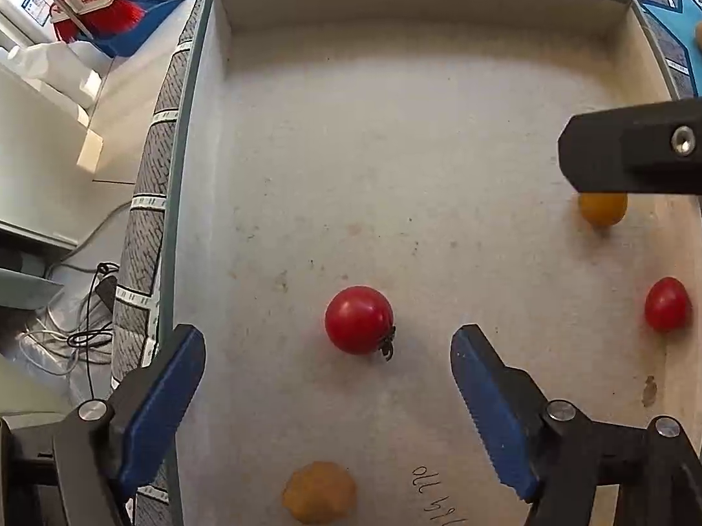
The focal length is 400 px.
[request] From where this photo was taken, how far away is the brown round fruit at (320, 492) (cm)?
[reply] The camera is separated from the brown round fruit at (320, 492) by 11.2 cm.
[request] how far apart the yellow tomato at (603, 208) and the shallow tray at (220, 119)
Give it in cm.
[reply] The 3D distance between the yellow tomato at (603, 208) and the shallow tray at (220, 119) comes to 16.5 cm.
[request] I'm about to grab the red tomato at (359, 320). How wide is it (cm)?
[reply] From the image, the width of the red tomato at (359, 320) is estimated at 2.4 cm.
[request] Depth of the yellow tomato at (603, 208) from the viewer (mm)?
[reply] Along the camera's viewing axis, the yellow tomato at (603, 208) is 128 mm out.
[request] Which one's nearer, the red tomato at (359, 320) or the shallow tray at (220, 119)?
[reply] Between the red tomato at (359, 320) and the shallow tray at (220, 119), the one that comes first in depth is the red tomato.
